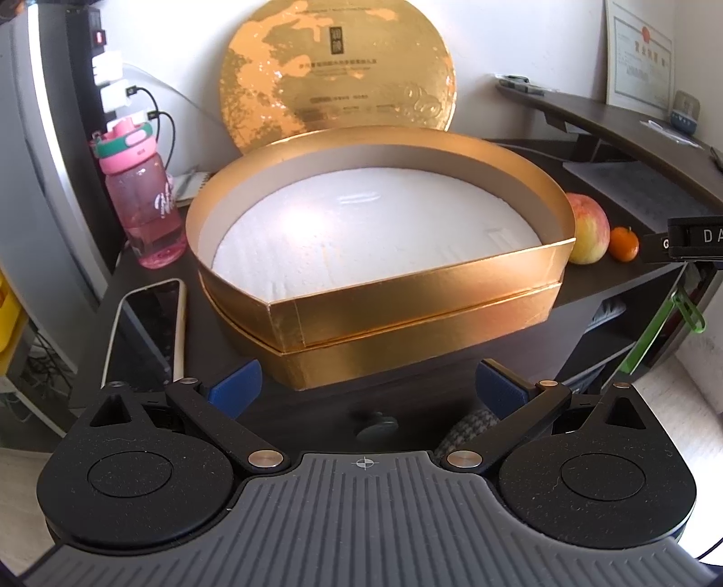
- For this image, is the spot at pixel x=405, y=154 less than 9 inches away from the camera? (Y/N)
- N
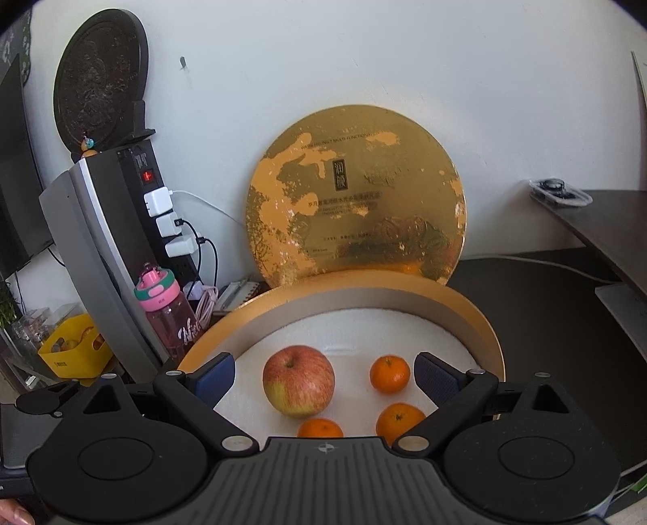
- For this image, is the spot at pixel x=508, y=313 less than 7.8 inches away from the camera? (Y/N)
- N
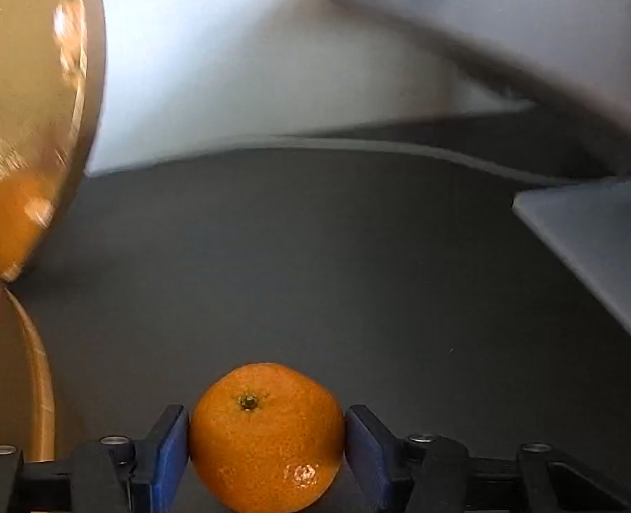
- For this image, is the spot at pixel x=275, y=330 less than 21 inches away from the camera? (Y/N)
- Y
